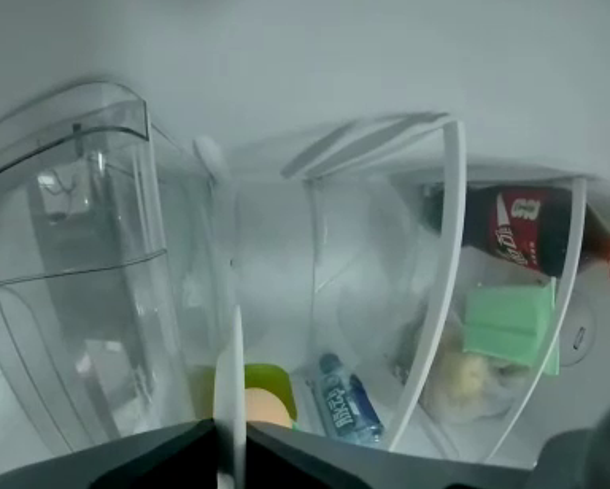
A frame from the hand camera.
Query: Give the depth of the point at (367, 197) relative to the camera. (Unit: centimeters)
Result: 42.8cm
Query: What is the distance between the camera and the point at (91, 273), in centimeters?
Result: 7.4cm
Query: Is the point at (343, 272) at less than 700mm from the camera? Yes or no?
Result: yes
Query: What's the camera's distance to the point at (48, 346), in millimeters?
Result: 67mm
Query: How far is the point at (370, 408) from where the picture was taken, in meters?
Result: 0.310m
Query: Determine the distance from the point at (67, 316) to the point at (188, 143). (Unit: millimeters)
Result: 135mm
